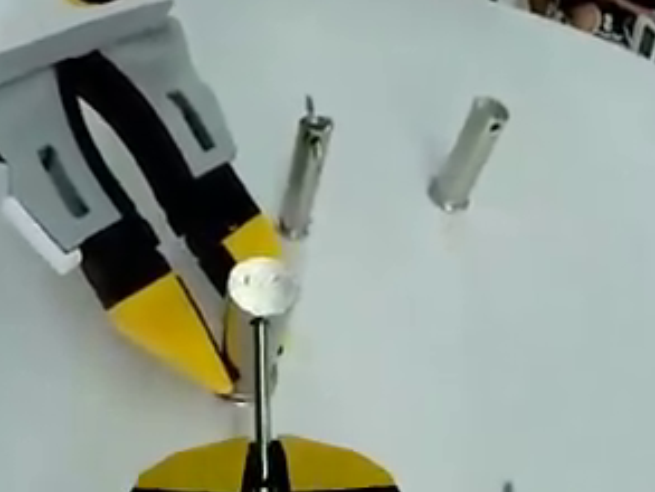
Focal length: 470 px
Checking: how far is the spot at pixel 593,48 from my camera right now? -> About 0.552 m.
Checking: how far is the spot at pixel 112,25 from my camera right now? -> About 0.109 m.
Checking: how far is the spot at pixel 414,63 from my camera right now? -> About 0.371 m.
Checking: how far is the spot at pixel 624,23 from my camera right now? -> About 1.708 m.
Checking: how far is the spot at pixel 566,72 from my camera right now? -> About 0.456 m.
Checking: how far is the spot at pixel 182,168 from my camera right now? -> About 0.155 m.
